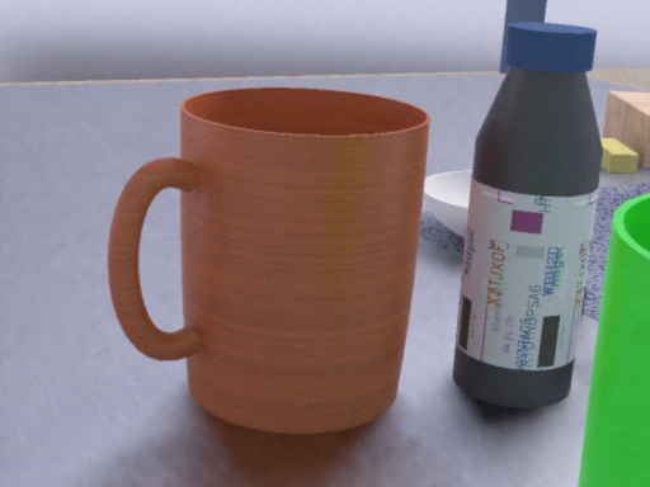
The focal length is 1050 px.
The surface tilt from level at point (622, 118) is 90 deg.
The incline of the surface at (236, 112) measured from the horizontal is 90 deg.
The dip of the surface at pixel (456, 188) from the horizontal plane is 57 deg.
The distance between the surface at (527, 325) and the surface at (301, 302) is 8.7 cm.
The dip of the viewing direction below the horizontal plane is 18 deg.
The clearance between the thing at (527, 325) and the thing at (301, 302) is 1.9 cm.
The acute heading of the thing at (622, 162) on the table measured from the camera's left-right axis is 86 deg.
